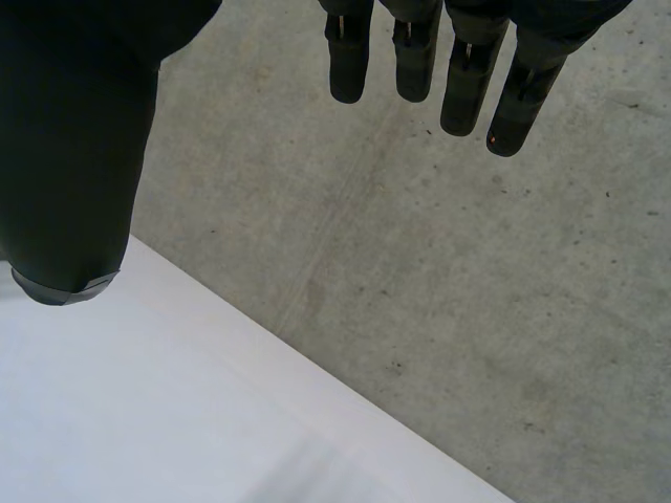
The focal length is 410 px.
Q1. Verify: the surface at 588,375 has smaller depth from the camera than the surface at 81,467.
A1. Nope.

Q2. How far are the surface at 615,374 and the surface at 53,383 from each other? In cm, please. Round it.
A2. Roughly 67 centimeters in a straight line.

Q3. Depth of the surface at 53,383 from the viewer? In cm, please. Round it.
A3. It's roughly 38 centimeters from the lens.

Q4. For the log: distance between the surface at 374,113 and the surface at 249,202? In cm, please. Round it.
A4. approx 28 centimeters

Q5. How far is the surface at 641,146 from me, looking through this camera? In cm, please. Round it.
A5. I'd estimate 55 centimeters.

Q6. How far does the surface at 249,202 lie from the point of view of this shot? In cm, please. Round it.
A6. About 76 centimeters.

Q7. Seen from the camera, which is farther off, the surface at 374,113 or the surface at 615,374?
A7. The surface at 374,113 is the more distant one.

